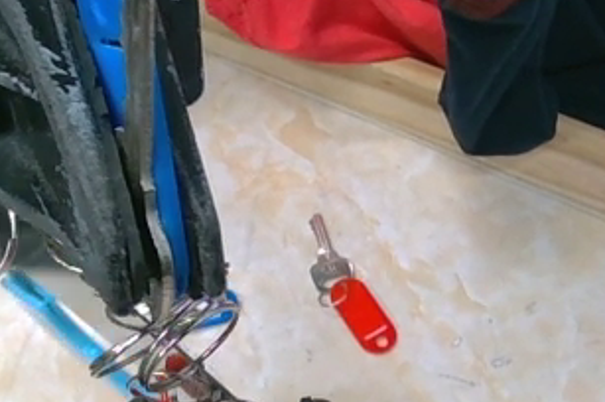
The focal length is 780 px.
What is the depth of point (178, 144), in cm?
10.7
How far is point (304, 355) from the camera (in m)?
0.428
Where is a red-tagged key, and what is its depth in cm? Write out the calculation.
Position in the image: (351, 296)
Edges: (338, 283), (388, 349)
Apparent size = √((388 − 338)² + (349 − 283)²) = 83 px
Physical size ≈ 4.7 cm
Distance = focal length × physical size ÷ apparent size = 780 × 4.7 ÷ 83 = 44.2 cm
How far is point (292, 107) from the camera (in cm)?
50.2
